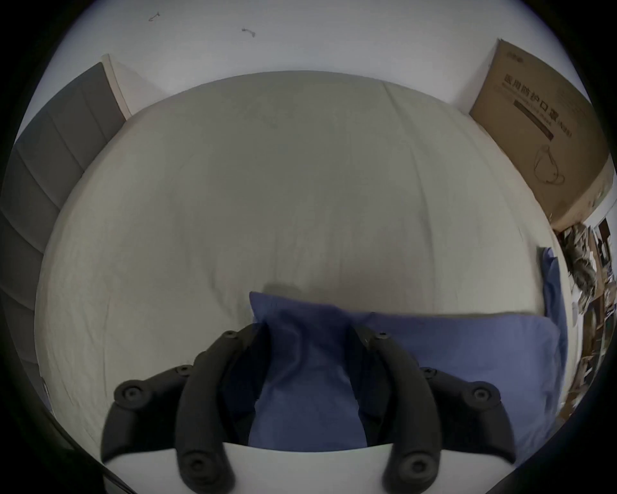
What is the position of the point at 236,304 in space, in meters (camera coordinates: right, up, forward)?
(-0.046, -0.037, 0.108)

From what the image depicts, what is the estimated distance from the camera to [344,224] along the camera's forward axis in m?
0.133

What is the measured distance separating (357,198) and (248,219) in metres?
0.089

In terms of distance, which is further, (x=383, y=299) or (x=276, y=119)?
(x=276, y=119)

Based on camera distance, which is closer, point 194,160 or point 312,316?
point 312,316

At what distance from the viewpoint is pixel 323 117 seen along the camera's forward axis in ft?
0.672

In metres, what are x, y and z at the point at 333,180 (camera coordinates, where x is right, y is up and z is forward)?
(0.021, 0.058, 0.152)

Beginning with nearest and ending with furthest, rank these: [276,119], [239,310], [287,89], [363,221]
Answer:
[239,310]
[363,221]
[276,119]
[287,89]

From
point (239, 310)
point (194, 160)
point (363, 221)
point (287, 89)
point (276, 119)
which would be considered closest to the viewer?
point (239, 310)

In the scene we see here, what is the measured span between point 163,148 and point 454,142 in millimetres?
476

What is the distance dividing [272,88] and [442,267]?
403 millimetres

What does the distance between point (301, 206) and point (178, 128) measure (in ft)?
0.900

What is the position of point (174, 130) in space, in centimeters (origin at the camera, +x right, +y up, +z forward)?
(-22.2, 19.2, 20.4)

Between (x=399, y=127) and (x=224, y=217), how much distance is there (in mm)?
264

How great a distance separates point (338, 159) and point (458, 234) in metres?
0.139

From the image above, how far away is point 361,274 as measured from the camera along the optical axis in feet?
0.385

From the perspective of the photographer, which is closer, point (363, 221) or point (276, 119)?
point (363, 221)

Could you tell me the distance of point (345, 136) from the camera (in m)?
0.186

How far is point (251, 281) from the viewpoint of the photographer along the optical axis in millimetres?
112

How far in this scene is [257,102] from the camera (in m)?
0.232

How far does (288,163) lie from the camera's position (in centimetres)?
15.9

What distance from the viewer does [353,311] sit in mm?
108

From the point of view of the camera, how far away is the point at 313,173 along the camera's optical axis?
0.154 meters
